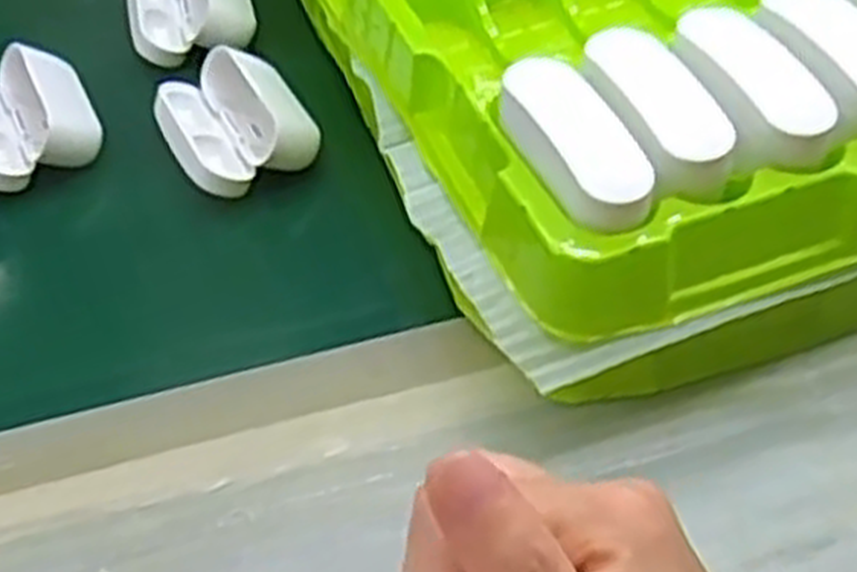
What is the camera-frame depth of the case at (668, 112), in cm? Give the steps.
Edge pixels: (611, 28), (719, 196)
Actual span parallel to the image plane ≈ 6.1 cm
Span in the image = √((719 − 611)² + (196 − 28)²) = 200 px
Focal length ≈ 1140 px
Depth = focal length × actual span ÷ span in the image = 1140 × 6.1 ÷ 200 = 34.8 cm
